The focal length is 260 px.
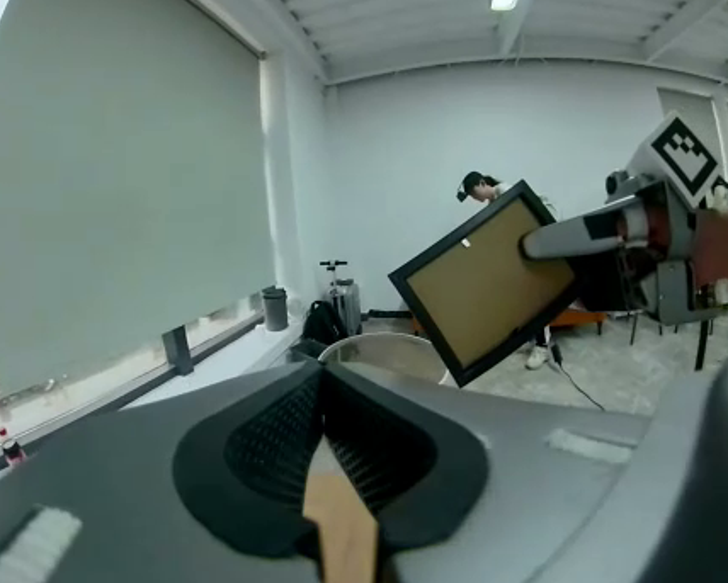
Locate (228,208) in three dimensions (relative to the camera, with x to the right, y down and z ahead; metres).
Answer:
(-0.813, -0.486, 1.350)

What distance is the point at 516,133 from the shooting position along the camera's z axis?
221.5 centimetres

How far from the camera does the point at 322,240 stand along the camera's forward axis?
230.3 cm

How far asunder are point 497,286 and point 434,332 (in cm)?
6.9

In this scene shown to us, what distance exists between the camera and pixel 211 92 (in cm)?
105.0

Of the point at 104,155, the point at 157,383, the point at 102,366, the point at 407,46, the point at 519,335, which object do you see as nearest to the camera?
the point at 519,335

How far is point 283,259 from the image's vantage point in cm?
188.4

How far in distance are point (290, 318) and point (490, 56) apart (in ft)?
10.65

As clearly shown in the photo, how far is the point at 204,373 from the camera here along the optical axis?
3.923ft

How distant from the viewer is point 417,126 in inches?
93.31

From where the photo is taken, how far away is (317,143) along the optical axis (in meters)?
2.14

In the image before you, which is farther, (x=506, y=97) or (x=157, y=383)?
(x=506, y=97)

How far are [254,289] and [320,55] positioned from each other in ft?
8.12

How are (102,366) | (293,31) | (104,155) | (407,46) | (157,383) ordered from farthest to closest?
(407,46), (293,31), (157,383), (102,366), (104,155)

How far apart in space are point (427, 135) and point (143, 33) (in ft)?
8.42

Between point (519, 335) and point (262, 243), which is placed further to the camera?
point (262, 243)

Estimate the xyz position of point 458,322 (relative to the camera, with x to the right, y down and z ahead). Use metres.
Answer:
(0.081, 0.027, 0.220)

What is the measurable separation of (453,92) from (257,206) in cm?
238.7

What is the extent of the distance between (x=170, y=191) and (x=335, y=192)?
1.98 metres

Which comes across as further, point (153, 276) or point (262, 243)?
point (262, 243)

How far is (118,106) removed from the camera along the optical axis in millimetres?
572

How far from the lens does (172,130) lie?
2.845ft

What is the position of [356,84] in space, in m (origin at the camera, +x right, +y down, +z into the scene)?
(-0.022, -2.331, 2.319)
